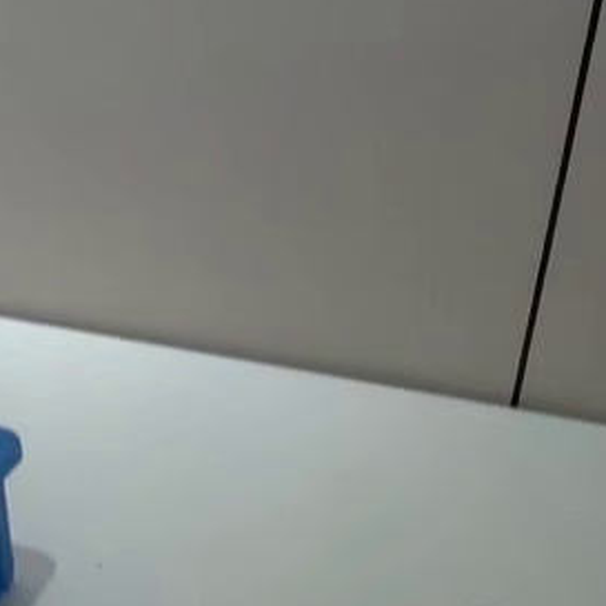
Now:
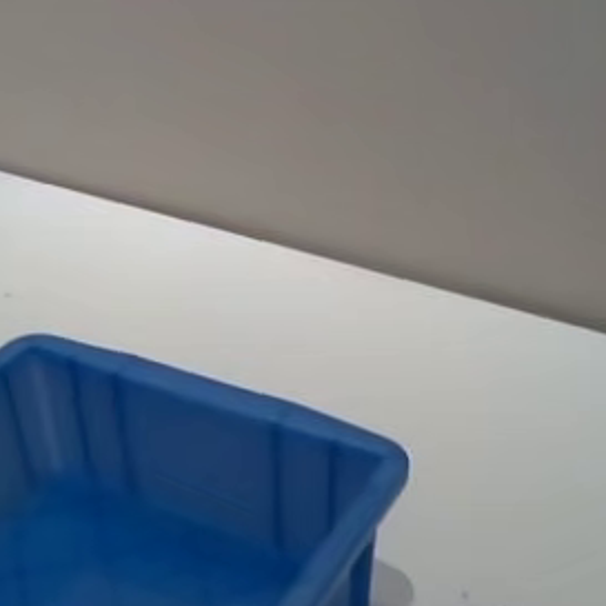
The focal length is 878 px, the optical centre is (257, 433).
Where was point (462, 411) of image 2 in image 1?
[109, 427]
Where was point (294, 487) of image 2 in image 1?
out of view
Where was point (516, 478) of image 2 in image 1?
[150, 472]
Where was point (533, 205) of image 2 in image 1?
[161, 255]
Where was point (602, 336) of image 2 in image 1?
[232, 360]
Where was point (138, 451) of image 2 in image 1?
out of view
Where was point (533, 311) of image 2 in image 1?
[178, 347]
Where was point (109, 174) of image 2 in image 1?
out of view
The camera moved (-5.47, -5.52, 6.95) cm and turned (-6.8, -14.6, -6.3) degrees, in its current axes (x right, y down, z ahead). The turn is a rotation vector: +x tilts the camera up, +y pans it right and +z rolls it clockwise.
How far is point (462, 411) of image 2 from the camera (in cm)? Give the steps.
In image 1: (109, 427)
Lens distortion: small
With the camera's turn undone = (109, 427) rotated by (6.8, 14.6, 6.3) degrees = (341, 319)
Shift in x = 341 - 462 = -121 px
Pixels from centre = 341 - 257 = 84 px
Depth = (focal length * move right - pixels from centre * move ahead) / shift = (878 * (-5.47) - 84 * 6.95) / (-121) = (-4802.66 - 583.8) / (-121) = -5386.46 / (-121) = 44.5 cm
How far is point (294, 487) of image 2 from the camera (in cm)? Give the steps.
In image 1: out of view, so can't triangulate
Depth ≈ 33.7 cm
